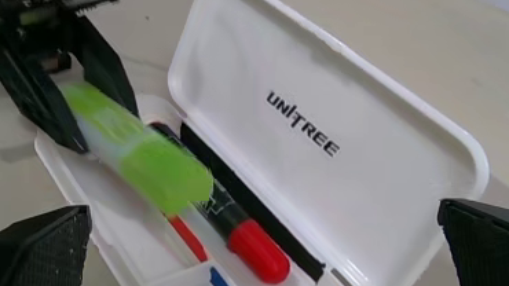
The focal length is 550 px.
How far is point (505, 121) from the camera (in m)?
0.509
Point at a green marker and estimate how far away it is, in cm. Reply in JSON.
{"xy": [163, 172], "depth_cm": 26.3}
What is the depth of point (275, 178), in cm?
32.1
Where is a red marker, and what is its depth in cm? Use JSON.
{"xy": [245, 237], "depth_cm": 29.7}
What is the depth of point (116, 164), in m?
0.277
